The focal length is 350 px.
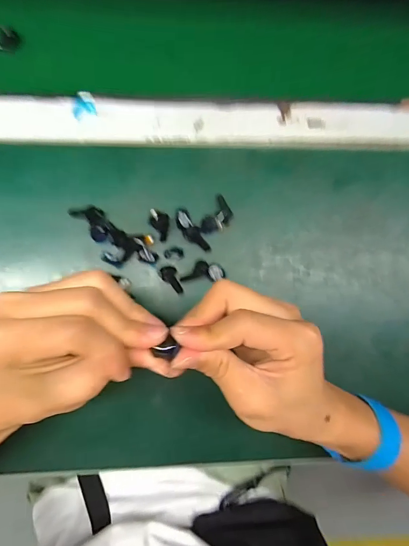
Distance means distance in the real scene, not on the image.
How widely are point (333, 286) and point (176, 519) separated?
0.335 m

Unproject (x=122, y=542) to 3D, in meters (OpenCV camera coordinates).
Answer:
(-0.084, 0.277, 0.354)

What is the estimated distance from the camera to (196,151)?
337 mm

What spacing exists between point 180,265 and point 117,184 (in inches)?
3.85

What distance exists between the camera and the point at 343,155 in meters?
0.329

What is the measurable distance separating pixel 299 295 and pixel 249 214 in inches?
3.55

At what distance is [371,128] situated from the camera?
13.26 inches

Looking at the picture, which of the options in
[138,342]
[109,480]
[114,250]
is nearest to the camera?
[138,342]

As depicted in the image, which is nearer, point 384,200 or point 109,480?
point 384,200

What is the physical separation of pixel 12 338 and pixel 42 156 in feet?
0.701

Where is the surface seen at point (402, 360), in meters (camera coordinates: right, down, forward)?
(0.191, 0.084, 0.333)

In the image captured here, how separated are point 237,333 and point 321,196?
19.9 cm

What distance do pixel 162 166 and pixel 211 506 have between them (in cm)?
40.6

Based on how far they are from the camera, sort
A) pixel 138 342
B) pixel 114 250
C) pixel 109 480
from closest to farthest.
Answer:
pixel 138 342 < pixel 114 250 < pixel 109 480

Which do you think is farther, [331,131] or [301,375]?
[331,131]

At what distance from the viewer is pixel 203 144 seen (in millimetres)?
335

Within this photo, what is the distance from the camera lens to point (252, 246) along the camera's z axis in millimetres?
329

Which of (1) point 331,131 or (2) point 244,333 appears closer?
(2) point 244,333

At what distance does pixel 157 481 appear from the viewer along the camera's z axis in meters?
0.454

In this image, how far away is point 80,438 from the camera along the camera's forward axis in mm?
343

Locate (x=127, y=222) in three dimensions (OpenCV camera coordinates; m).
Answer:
(-0.072, -0.048, 0.326)

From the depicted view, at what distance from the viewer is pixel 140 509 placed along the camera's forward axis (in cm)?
42.3

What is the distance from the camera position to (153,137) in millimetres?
330
